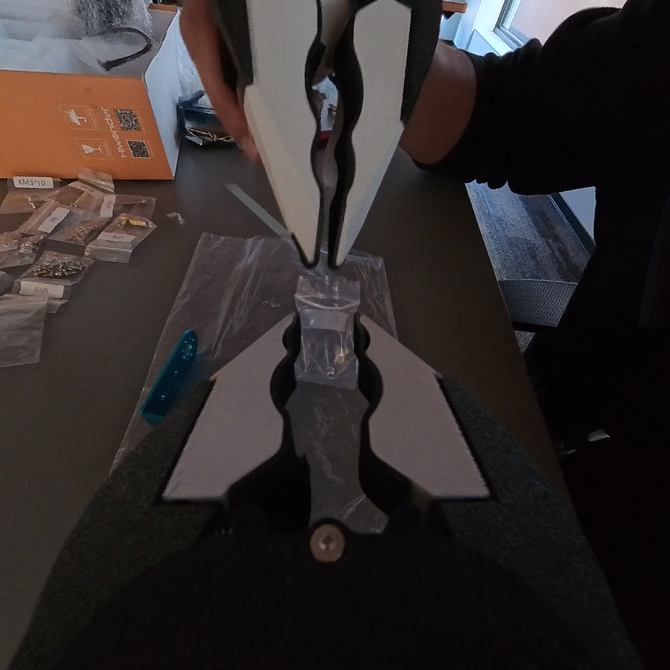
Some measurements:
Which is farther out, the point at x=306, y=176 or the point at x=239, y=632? The point at x=306, y=176.
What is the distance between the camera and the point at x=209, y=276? Approximately 259 millimeters.
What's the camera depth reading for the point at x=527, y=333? Approximately 1306 millimeters.
